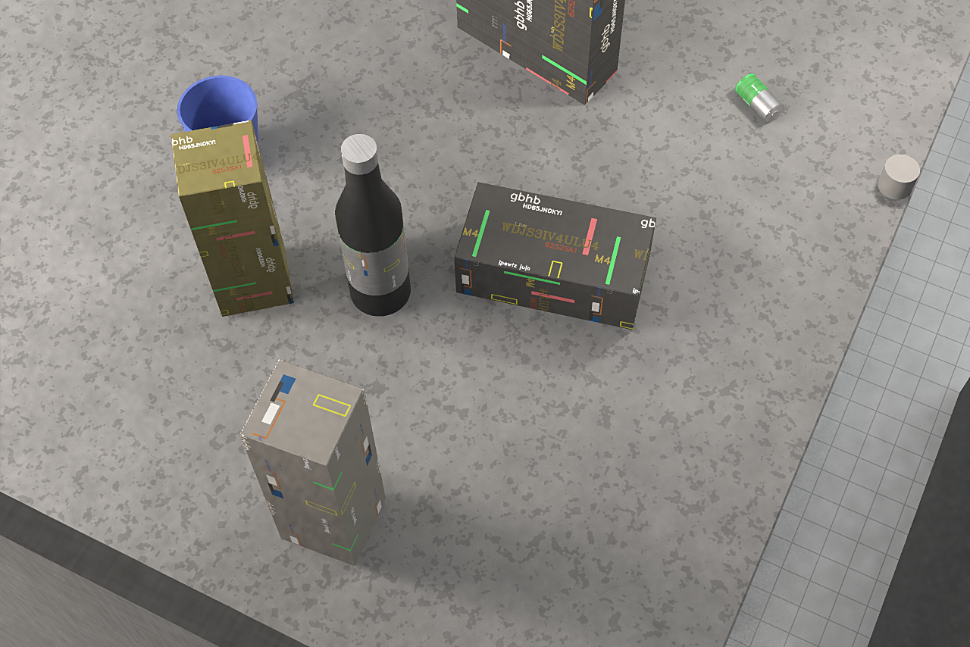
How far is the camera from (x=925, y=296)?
2.34m

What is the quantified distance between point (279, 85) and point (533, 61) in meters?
0.28

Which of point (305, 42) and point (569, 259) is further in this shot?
point (305, 42)

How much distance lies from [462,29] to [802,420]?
0.57 m

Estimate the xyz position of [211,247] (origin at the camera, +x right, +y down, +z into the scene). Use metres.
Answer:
(-0.246, -0.068, 1.226)

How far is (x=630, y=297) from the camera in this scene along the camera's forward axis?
1.27 metres

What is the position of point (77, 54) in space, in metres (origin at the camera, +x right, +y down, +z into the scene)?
(-0.447, -0.295, 1.497)

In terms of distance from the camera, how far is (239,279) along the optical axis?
4.201 feet

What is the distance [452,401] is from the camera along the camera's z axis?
128.2cm

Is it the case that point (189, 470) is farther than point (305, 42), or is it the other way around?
point (305, 42)

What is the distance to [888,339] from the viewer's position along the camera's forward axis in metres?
2.30

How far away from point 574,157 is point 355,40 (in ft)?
0.94

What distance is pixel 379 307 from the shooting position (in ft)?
4.31

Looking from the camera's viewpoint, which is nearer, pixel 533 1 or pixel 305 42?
pixel 533 1

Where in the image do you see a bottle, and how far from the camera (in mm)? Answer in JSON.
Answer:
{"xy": [371, 232], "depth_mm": 1205}

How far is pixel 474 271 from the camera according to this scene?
1.30 meters

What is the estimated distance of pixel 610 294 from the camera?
1271mm

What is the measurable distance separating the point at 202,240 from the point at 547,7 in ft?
1.41
